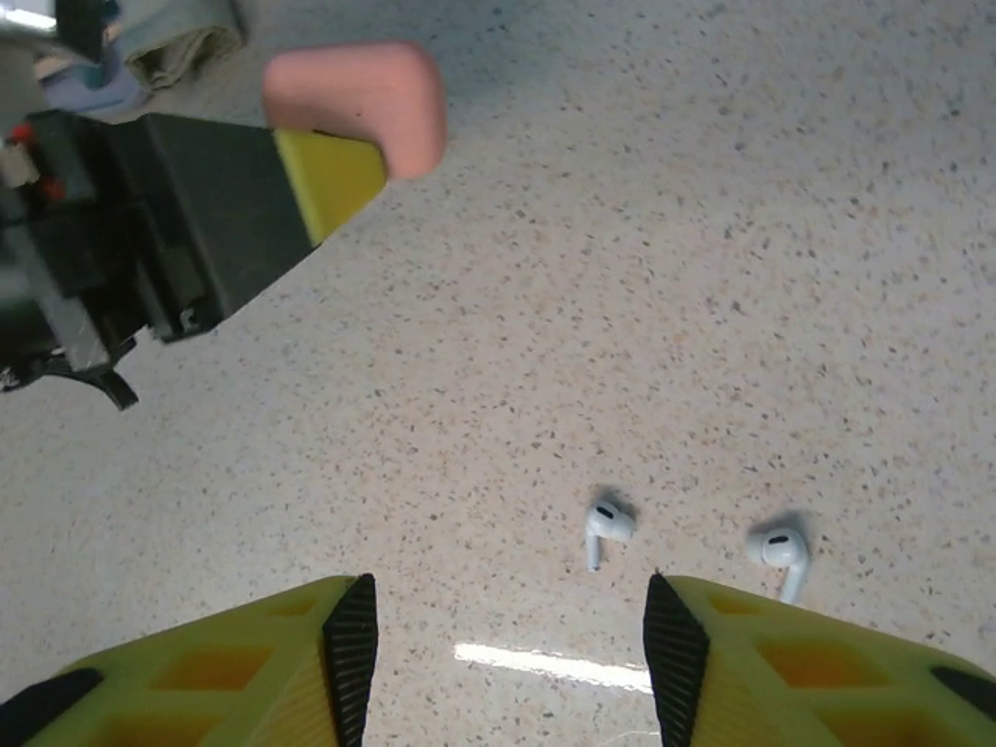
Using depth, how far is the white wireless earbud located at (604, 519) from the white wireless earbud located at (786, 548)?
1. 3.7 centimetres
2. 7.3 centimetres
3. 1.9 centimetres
2.

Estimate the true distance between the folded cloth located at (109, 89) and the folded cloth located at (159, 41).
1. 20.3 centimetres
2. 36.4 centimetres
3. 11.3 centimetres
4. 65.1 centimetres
3.

